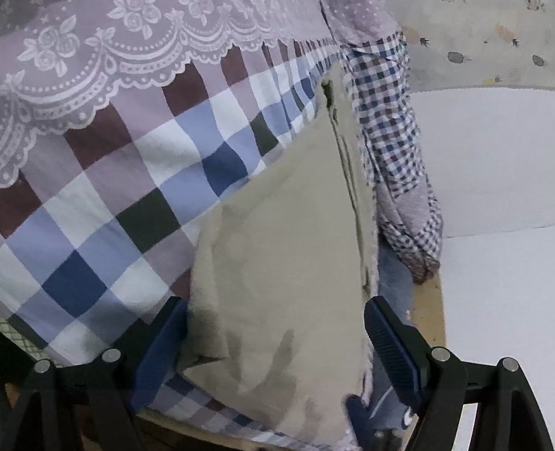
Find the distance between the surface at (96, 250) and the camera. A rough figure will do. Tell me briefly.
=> Depth: 97 mm.
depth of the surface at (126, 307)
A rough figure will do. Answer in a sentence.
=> The depth is 112 mm.
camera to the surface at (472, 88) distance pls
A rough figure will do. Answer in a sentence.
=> I'd estimate 1012 mm.
